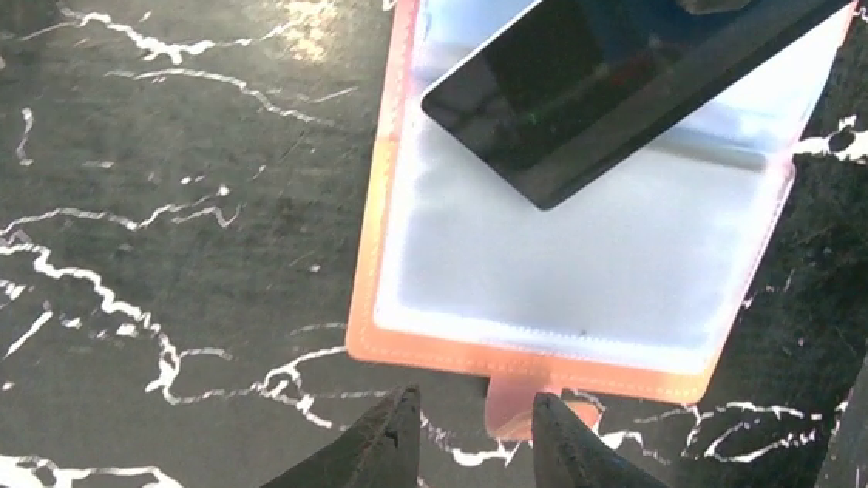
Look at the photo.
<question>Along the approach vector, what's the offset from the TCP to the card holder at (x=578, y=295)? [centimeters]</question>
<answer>Something like 4 centimeters.</answer>
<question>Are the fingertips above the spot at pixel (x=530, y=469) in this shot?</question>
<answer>Yes.</answer>
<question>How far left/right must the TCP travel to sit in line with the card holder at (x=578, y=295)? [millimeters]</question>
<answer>For the card holder at (x=578, y=295): 28 millimeters to the right.</answer>
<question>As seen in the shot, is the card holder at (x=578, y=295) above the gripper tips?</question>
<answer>Yes.</answer>
